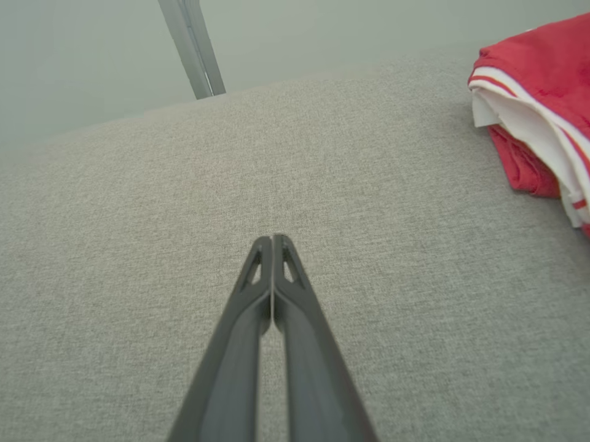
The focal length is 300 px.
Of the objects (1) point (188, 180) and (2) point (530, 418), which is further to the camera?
(1) point (188, 180)

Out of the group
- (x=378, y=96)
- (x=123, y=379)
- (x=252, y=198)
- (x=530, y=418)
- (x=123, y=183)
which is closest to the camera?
(x=530, y=418)

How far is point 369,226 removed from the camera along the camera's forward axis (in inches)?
7.43

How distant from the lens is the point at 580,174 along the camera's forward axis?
0.159 m

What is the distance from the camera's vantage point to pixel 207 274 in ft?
0.589

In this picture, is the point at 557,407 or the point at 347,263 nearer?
the point at 557,407

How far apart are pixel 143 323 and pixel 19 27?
793 millimetres

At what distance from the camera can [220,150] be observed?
0.270 meters

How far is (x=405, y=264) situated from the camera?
170 millimetres

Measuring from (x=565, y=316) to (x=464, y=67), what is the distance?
0.928ft

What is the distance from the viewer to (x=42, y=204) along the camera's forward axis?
10.13 inches

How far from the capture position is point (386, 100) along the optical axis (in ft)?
0.961

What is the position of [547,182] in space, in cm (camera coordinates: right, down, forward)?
(14.2, -2.2, 18.4)

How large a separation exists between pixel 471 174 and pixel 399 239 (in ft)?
0.241

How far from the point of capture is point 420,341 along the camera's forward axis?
0.145 m

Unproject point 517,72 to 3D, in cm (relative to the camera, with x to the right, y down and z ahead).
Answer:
(14.0, -9.4, 20.2)

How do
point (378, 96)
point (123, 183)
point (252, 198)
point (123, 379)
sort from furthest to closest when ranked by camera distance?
point (378, 96), point (123, 183), point (252, 198), point (123, 379)

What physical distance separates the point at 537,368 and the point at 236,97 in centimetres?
36.6

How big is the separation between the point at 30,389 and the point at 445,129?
1.056 feet

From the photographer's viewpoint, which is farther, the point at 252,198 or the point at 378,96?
the point at 378,96

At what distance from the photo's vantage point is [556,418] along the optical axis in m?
0.122

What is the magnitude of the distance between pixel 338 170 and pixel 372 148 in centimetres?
3.5

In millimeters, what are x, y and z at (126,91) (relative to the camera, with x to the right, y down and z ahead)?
(-399, -310, 675)
